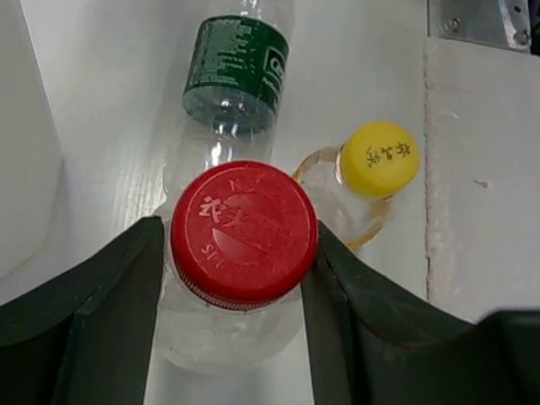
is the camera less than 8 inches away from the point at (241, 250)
Yes
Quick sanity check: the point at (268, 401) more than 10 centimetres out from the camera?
Yes
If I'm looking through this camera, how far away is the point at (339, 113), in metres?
Approximately 0.389 metres.
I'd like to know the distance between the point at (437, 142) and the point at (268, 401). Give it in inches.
Close to 8.7 inches.
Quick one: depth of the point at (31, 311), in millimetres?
82 millimetres.
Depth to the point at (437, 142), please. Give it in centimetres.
It's about 39.5 centimetres away.
